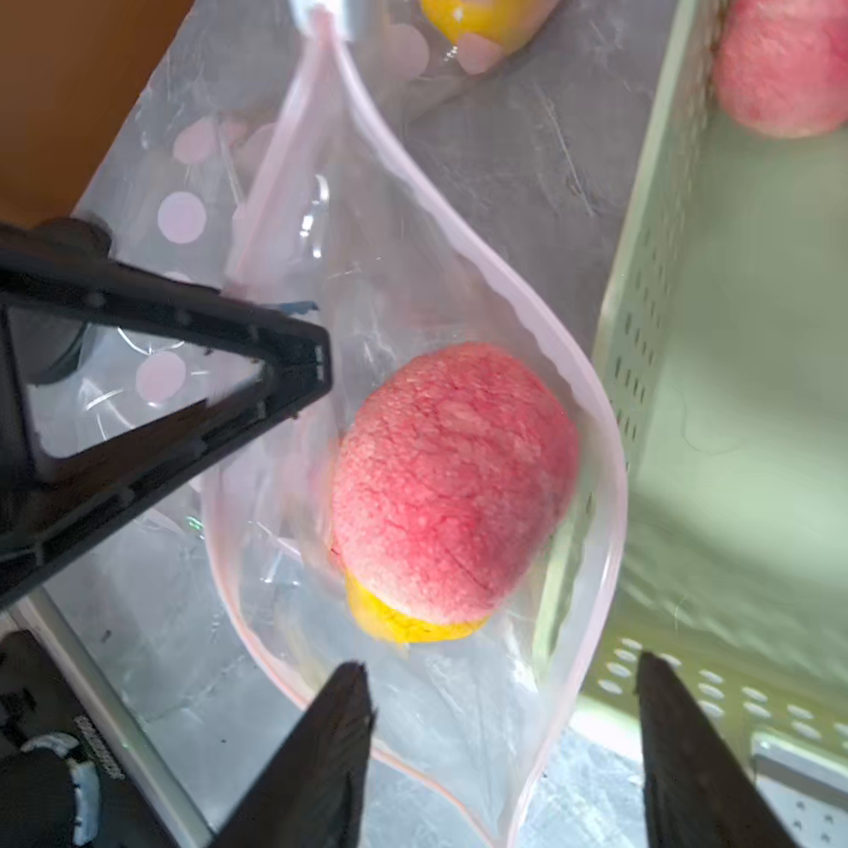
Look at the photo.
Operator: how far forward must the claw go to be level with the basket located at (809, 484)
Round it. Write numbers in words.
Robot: Five inches.
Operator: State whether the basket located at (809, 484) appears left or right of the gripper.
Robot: Right.
